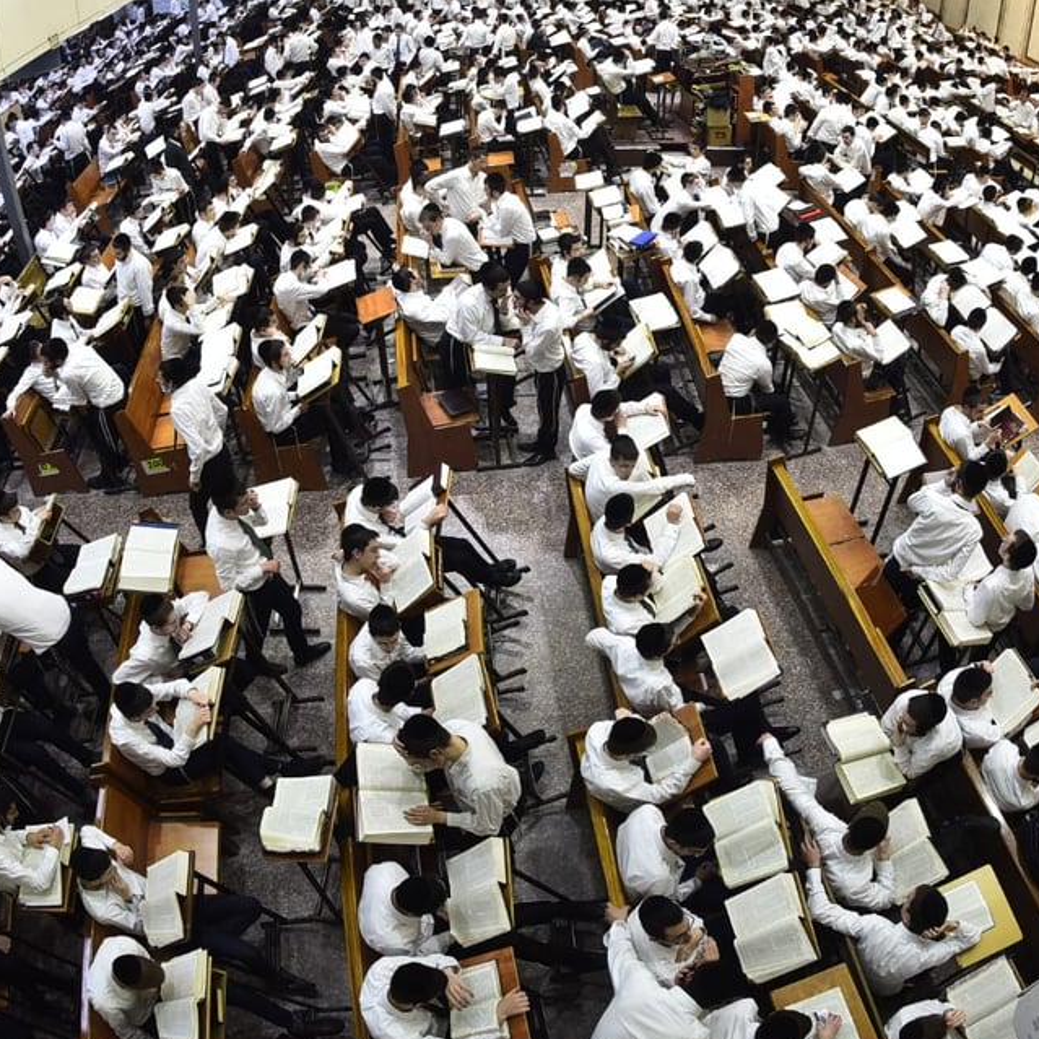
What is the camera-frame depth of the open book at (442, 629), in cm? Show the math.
Edges: (446, 600), (446, 658)
Real size across the view: about 35.1 cm
Size in pixels = 658 - 600 = 58 px
Focal length: about 970 px
Depth = focal length * real size / size in pixels = 970 * 35.1 / 58 = 587.0 cm
